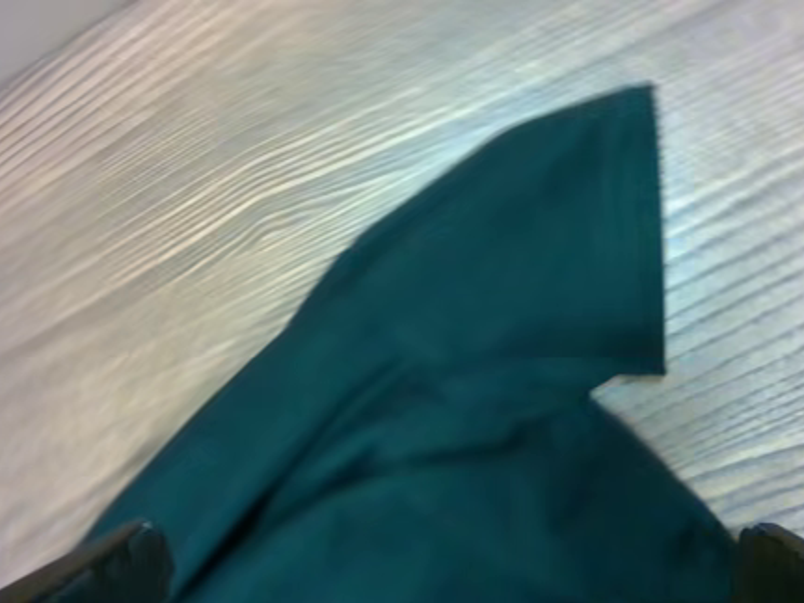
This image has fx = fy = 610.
Right now, the dark fabric at (421, 518) is 223 mm from the gripper tips.
